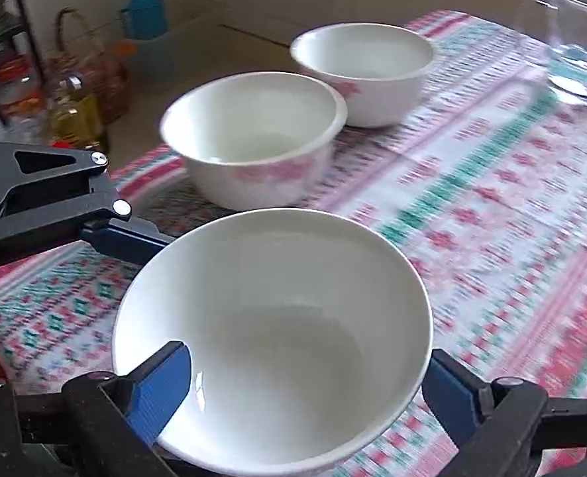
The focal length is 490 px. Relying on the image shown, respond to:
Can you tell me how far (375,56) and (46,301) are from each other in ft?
1.021

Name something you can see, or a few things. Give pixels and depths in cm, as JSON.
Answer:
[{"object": "big bowl", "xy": [273, 342], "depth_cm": 17.5}]

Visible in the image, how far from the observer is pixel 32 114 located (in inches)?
47.65

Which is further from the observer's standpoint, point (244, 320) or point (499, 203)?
point (499, 203)

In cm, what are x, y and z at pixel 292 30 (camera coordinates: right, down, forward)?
(-0.7, -65.4, 145.6)

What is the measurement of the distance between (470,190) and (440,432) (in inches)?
6.69

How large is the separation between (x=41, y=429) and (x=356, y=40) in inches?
14.99

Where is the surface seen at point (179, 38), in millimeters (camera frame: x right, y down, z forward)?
(-395, -688, 1570)

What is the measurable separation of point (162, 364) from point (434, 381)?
0.234 ft

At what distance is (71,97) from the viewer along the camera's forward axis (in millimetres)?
1177

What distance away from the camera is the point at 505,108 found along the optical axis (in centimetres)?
38.0

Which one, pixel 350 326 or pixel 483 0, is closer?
pixel 350 326

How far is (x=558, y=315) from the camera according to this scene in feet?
0.763

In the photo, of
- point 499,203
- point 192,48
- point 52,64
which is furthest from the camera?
point 192,48

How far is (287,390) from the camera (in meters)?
0.167

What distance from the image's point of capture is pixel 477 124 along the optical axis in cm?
36.5

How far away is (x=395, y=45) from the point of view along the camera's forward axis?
0.379 m

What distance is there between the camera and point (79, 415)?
0.079m
